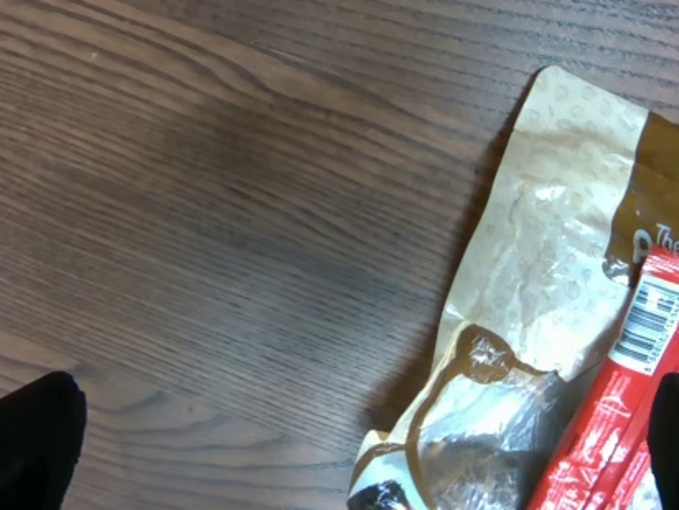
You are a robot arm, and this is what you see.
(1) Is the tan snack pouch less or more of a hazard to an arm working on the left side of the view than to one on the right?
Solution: less
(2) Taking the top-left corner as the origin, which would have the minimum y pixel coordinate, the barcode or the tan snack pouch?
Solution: the tan snack pouch
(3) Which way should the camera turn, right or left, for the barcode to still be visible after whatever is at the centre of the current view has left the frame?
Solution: right
